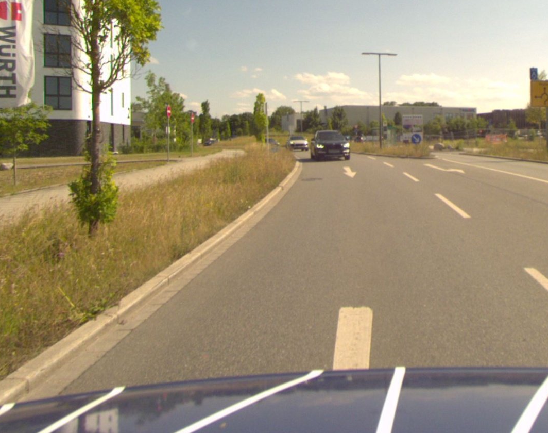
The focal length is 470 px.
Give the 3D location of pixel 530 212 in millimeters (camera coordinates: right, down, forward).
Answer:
(4775, 32, 8008)

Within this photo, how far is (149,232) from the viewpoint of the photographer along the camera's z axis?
7830mm

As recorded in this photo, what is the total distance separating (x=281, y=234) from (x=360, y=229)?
129cm

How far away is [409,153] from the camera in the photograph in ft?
84.2

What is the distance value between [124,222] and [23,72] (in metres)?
11.8

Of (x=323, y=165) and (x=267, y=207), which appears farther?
(x=323, y=165)

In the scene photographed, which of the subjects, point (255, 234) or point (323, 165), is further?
point (323, 165)

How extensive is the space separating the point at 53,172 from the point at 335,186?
15849 mm

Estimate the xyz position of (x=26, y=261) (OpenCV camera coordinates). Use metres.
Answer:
(-2.61, 0.42, 6.35)

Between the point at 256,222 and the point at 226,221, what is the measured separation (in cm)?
79

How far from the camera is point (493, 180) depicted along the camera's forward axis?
1326 centimetres

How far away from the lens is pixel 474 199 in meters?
9.92

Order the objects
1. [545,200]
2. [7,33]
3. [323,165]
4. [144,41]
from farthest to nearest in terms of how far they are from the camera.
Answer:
[323,165] > [7,33] > [545,200] > [144,41]

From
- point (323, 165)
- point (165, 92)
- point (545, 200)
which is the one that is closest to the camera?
point (545, 200)

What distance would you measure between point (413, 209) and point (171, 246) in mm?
4896

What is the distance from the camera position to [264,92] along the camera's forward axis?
49.2m

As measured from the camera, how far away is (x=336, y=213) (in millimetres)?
9605

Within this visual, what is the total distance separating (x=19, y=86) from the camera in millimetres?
17670

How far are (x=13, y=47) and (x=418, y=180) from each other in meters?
14.0

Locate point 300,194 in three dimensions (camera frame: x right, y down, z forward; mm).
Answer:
(801, -561, 12648)

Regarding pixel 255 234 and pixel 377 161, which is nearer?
pixel 255 234

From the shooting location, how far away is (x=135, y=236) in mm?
6929

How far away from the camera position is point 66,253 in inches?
295
